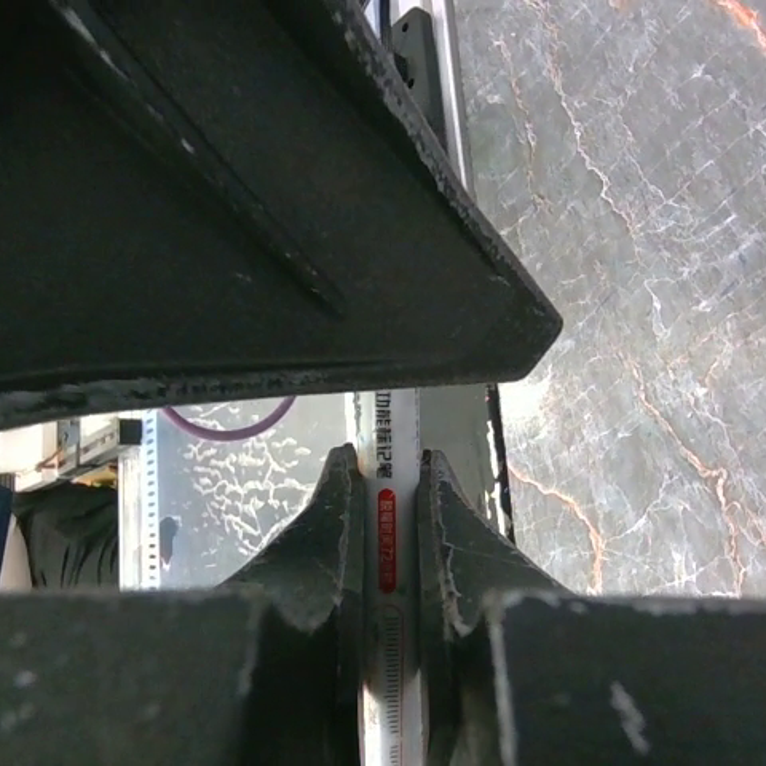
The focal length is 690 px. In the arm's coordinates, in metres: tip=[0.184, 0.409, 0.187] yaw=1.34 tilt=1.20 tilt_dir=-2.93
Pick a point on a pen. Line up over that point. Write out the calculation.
Pen: at (386, 418)
Spot straight below the gripper: (740, 464)
Gap right in the picture ~ 0.021 m (measured in the arm's xy plane; from this camera angle, the point appears left of the landing spot)
Gap up in the picture ~ 0.007 m
Picture right, in the arm's axes = (cos(yaw), sin(yaw)) = (cos(1.34), sin(1.34)) = (0.229, 0.973)
Picture up, in the arm's axes = (-sin(yaw), cos(yaw)) = (-0.973, 0.229)
Move = gap right * picture right + gap up * picture up = 0.021 * (0.229, 0.973) + 0.007 * (-0.973, 0.229) = (-0.002, 0.022) m
Goal = tip + move = (0.184, 0.409) + (-0.002, 0.022) = (0.182, 0.431) m
Length of the move = sqrt((-0.002)**2 + 0.022**2) = 0.022 m
Lined up already (within 0.02 m)? 0.022 >= 0.02, so no
